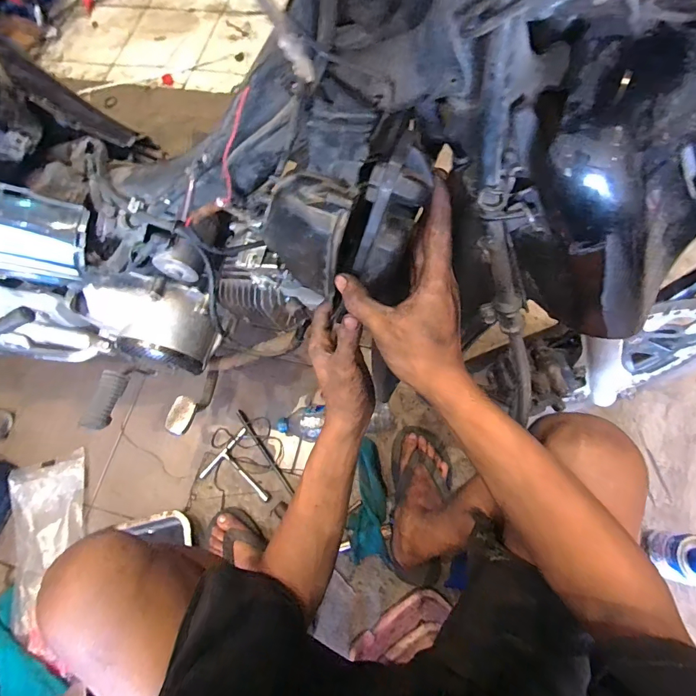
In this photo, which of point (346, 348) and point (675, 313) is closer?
point (346, 348)

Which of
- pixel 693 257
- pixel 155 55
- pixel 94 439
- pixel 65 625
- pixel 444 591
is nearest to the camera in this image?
pixel 65 625

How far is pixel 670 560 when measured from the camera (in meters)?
0.568

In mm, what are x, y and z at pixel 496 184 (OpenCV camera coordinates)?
(95, -105, 258)

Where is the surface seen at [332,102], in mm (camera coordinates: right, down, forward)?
(-10, -165, 270)

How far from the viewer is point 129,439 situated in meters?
0.937

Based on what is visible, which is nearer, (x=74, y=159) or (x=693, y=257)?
(x=74, y=159)

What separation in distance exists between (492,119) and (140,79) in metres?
1.618

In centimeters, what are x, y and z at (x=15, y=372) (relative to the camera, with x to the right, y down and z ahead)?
(-87.5, 6.5, 105.7)

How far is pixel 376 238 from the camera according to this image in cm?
31.3

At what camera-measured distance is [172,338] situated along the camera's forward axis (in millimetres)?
588

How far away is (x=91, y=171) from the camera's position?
48.0 cm

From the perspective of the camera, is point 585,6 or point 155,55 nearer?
point 585,6

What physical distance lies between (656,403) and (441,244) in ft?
2.609

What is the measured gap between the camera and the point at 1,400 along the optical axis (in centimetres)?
102.8

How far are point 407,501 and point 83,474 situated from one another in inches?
29.01

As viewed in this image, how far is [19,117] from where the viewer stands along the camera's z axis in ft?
1.506

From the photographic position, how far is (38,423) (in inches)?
38.20

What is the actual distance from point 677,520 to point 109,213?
1.054m

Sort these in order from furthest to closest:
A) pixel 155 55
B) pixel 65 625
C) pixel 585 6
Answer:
pixel 155 55 > pixel 65 625 > pixel 585 6

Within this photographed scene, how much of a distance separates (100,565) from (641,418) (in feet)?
3.080

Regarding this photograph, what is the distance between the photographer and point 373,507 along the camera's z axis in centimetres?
78.9

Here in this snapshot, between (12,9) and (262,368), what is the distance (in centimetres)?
174.6
